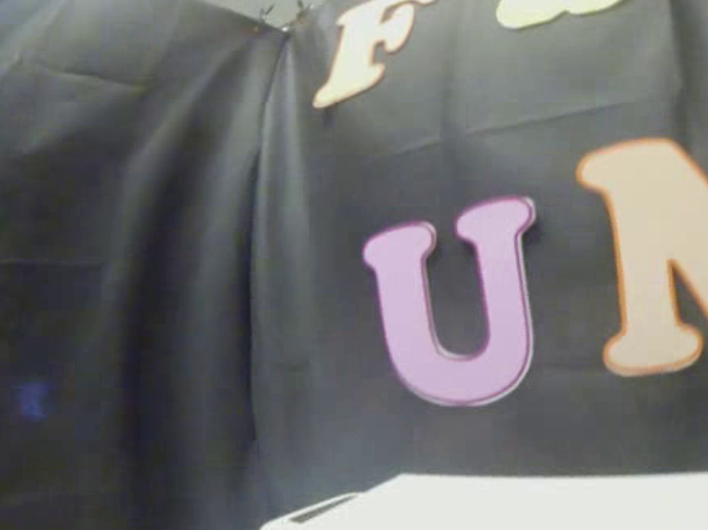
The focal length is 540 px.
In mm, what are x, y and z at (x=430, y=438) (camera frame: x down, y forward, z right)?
(269, 688, 96)

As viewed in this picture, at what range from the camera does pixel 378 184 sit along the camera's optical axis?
0.793 meters

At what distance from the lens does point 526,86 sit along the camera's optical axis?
2.139ft

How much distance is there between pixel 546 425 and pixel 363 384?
291 mm

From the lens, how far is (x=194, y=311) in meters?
0.934

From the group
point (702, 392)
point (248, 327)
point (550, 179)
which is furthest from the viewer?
point (248, 327)

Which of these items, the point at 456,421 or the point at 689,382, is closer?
the point at 689,382

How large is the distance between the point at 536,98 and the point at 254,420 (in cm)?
73.9

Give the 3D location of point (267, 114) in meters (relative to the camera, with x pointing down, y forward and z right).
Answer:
(-0.339, 1.029, -0.208)

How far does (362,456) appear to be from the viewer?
0.764 metres

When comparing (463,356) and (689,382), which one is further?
(463,356)

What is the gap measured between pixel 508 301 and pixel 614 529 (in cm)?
37.2

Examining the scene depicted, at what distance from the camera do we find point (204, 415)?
894mm

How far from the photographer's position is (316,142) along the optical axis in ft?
2.974

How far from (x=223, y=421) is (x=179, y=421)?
9.0 cm

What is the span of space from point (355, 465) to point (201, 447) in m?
0.312

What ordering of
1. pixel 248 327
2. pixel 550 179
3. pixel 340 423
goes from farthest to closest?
pixel 248 327 → pixel 340 423 → pixel 550 179

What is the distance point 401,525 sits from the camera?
0.370 m

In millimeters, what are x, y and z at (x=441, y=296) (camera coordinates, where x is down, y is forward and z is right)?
(48, 689, 118)

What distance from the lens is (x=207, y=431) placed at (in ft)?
2.911

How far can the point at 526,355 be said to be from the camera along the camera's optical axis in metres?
0.595

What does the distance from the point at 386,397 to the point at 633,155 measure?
1.638 feet

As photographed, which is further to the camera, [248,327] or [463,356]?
[248,327]
